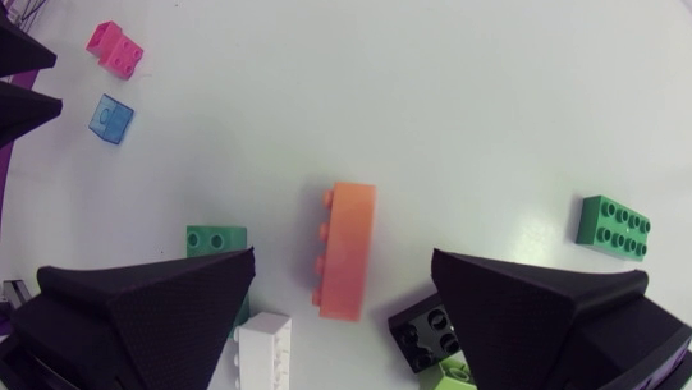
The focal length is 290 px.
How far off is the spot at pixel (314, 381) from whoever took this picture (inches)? 5.9 inches or so.
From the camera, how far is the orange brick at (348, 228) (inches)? I'd estimate 5.0 inches.
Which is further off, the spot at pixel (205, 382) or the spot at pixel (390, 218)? The spot at pixel (390, 218) is the farther one.
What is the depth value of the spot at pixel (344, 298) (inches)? Around 4.9 inches.
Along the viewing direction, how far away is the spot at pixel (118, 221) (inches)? The depth is 6.9 inches.
